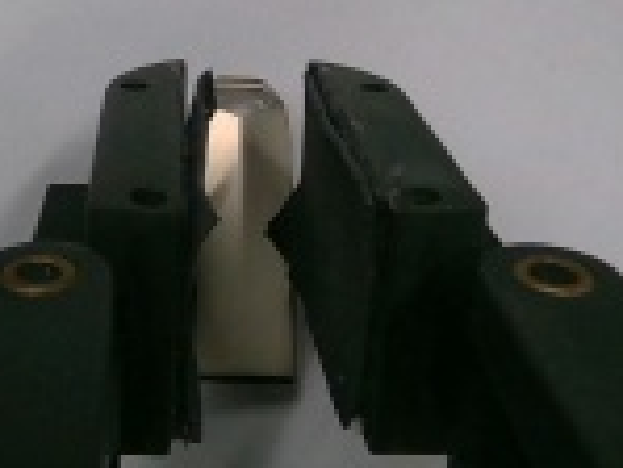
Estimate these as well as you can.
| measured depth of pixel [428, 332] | 71 millimeters |
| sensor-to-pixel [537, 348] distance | 57 millimeters |
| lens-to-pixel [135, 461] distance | 100 millimeters |
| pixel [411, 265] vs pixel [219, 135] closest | pixel [411, 265] |
